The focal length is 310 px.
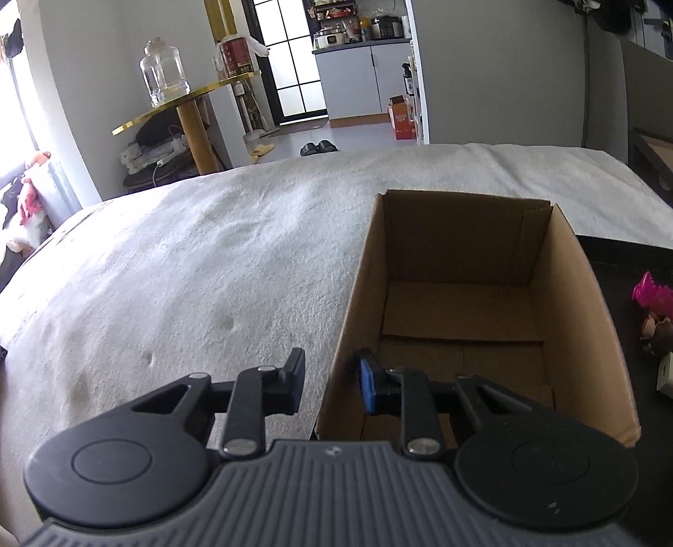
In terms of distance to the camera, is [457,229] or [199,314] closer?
[457,229]

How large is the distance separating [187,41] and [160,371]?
1762 mm

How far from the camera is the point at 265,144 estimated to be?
2486 mm

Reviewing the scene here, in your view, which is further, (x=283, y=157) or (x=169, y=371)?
(x=283, y=157)

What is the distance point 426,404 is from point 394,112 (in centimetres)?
209.8

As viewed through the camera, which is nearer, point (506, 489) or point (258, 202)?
point (506, 489)

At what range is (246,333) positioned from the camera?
27.7 centimetres

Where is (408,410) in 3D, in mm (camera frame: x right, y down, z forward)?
(20, 34, 74)

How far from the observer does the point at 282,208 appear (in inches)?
19.41

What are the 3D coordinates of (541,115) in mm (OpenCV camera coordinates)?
(1016, -796, 1100)

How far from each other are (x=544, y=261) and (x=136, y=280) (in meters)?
0.51

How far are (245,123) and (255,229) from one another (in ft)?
9.01

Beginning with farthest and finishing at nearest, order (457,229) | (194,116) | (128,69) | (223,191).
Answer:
1. (128,69)
2. (194,116)
3. (223,191)
4. (457,229)

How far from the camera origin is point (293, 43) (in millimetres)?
2320

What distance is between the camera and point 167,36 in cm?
109.1

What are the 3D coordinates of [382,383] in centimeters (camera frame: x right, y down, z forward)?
(1.7, 3.4, 9.7)

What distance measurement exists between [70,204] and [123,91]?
2.429 feet

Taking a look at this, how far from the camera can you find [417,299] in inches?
9.77

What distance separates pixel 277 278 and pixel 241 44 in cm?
89.4

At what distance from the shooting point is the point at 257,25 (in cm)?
218.8

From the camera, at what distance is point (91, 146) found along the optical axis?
1.06 metres

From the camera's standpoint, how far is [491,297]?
0.23 meters

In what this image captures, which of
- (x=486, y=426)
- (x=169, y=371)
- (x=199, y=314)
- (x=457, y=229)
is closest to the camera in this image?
(x=486, y=426)
